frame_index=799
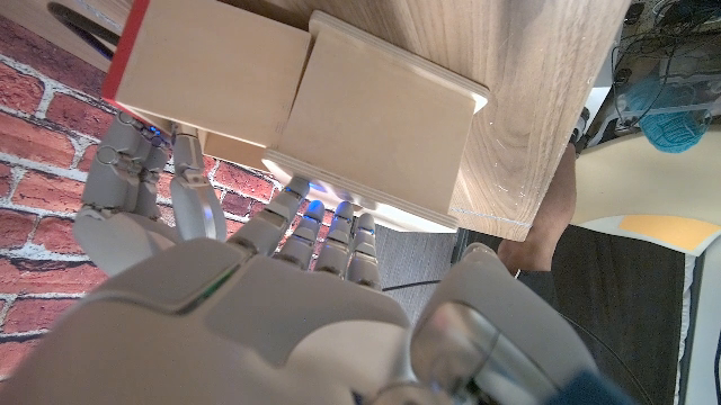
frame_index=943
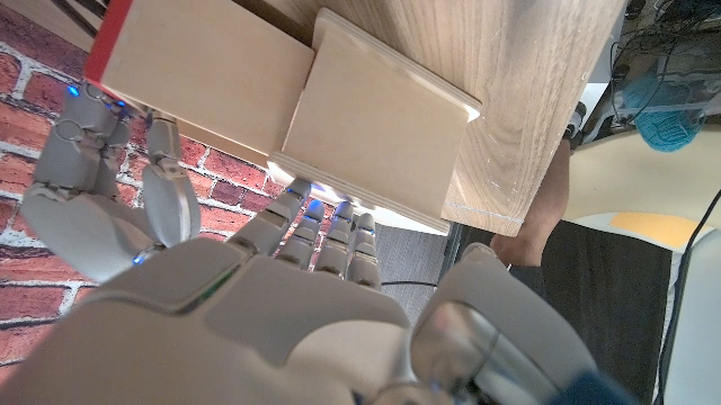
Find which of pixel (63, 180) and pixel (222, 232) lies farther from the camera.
pixel (222, 232)
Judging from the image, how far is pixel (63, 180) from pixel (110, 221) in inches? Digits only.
1.6
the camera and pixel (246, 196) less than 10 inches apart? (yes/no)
no
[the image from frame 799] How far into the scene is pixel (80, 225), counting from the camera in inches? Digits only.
7.7
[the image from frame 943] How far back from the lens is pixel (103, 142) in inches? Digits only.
8.2
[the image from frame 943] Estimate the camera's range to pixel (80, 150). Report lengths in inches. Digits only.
7.7
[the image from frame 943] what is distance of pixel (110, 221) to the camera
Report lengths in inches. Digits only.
7.8
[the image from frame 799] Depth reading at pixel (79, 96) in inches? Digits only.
18.2
